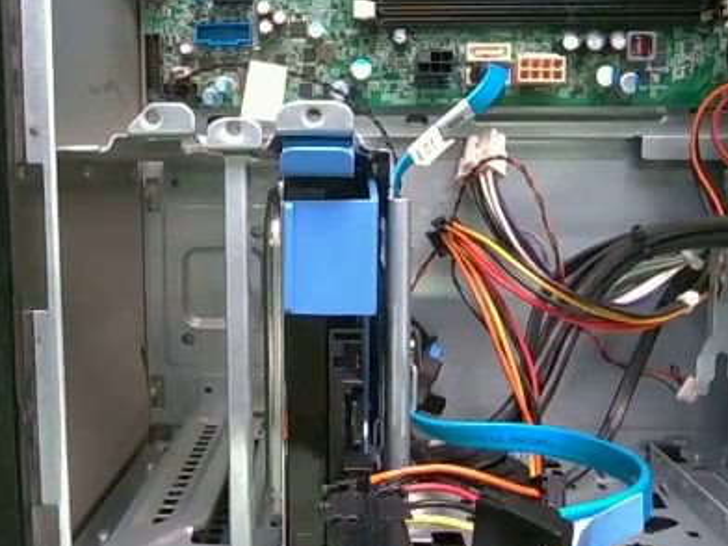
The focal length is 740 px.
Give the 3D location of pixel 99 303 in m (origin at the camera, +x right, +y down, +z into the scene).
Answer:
(-0.095, 0.011, 0.258)

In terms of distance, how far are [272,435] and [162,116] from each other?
8.1 centimetres

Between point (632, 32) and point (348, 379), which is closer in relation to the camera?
point (348, 379)

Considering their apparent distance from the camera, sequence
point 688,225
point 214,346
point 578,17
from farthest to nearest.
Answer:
point 214,346 > point 578,17 > point 688,225

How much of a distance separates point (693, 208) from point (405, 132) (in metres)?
0.128

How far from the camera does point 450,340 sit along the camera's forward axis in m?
0.330

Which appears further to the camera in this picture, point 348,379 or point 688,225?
point 688,225

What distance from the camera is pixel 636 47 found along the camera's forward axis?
297 millimetres

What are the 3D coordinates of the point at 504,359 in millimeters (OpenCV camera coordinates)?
(48, 29, 258)

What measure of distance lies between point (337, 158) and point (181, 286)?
0.607 feet

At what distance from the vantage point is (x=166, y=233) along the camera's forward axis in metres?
0.323

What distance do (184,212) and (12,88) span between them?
17.5cm

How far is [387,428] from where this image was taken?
7.27 inches

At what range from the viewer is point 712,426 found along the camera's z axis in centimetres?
33.8

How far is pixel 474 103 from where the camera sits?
0.840 feet

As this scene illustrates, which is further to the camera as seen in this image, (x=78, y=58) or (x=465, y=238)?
(x=465, y=238)

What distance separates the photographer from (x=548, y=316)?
27.7 cm

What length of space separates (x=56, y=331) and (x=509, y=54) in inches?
8.28

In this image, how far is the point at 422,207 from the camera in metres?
0.320

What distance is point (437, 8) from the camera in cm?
29.3

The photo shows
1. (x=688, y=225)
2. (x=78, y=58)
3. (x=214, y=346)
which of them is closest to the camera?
(x=78, y=58)

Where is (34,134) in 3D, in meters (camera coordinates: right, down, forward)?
(-0.071, -0.030, 0.153)
